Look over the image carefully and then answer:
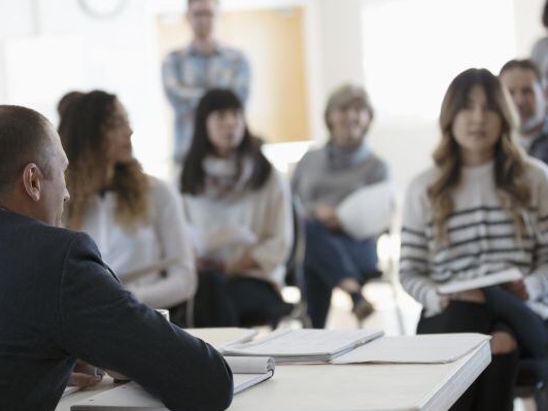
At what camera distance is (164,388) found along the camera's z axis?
1.50 metres

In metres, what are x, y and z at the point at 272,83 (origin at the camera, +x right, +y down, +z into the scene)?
(-0.01, -1.02, 9.58)

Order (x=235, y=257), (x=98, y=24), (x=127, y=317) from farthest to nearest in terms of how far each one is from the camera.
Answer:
(x=98, y=24) → (x=235, y=257) → (x=127, y=317)

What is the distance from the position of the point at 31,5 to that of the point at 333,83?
2.52 m

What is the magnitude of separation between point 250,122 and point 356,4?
1295mm

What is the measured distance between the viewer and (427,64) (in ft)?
30.0

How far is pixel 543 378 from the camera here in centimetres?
288

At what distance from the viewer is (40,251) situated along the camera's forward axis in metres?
1.49

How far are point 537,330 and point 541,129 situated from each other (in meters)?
1.17

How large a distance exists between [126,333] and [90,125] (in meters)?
1.85

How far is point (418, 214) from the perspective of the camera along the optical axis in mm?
3150

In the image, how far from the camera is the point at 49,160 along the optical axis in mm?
1619

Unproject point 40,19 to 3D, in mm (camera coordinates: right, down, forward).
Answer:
(-1824, -1458, 8918)

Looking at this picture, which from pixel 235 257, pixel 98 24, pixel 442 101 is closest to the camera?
pixel 442 101

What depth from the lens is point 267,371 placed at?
1.72 metres

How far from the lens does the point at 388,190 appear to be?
4799mm

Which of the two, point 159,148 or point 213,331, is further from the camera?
point 159,148

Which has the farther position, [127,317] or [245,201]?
[245,201]

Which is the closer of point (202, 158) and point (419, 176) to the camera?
point (419, 176)

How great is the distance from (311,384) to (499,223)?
5.04ft

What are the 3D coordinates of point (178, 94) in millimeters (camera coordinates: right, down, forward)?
(-512, -598, 6141)

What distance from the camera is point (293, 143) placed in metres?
9.56

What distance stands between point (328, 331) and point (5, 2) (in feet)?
23.8
